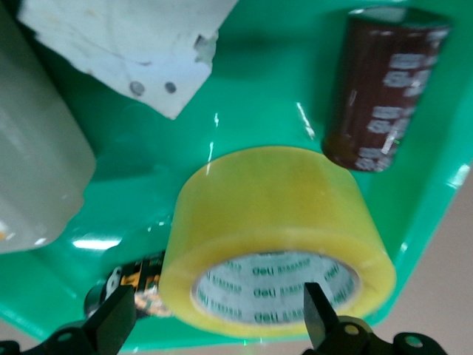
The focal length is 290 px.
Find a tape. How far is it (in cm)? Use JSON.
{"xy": [271, 220], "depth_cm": 10.5}
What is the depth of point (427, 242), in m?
0.139
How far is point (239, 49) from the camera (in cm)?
10.1
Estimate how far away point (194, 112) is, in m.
0.119
